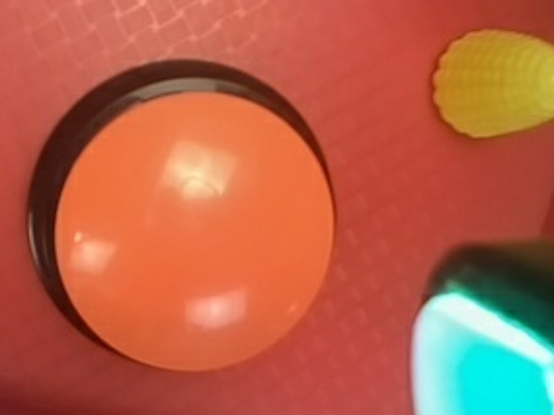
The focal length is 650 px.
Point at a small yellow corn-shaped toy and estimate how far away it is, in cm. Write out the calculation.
Pixel: (502, 82)
Edge pixels: (508, 32), (508, 131)
Size in the image = 131 - 32 = 99 px
Real size ≈ 2.8 cm
Depth = focal length * real size / size in the image = 650 * 2.8 / 99 = 18.4 cm
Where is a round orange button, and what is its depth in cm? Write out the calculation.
Pixel: (194, 225)
Edge pixels: (159, 367), (227, 95)
Size in the image = sqrt((227 - 159)^2 + (367 - 95)^2) = 280 px
Real size ≈ 6.8 cm
Depth = focal length * real size / size in the image = 650 * 6.8 / 280 = 15.8 cm
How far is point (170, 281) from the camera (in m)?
0.153
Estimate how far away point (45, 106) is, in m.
0.184
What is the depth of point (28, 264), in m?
0.184
